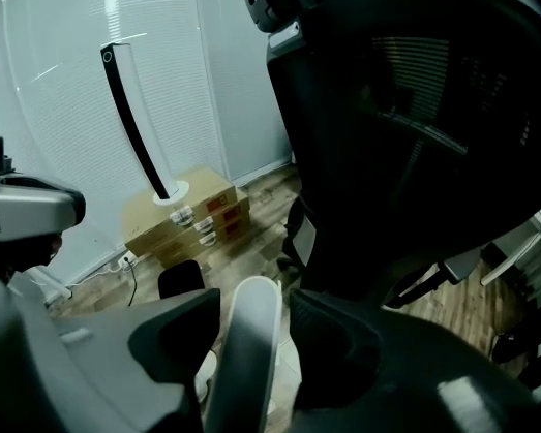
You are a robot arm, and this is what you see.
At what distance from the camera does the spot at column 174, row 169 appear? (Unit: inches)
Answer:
That's 40.2 in.
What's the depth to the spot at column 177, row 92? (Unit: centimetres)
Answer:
Somewhere near 74.6 cm.
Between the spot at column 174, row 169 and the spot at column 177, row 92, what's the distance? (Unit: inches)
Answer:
I get 21.7 in.
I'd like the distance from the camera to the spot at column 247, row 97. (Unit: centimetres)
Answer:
I'd estimate 111.9 cm.
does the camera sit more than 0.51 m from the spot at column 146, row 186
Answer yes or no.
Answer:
Yes
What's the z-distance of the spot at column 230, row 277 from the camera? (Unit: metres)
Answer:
I'd say 0.915 m.
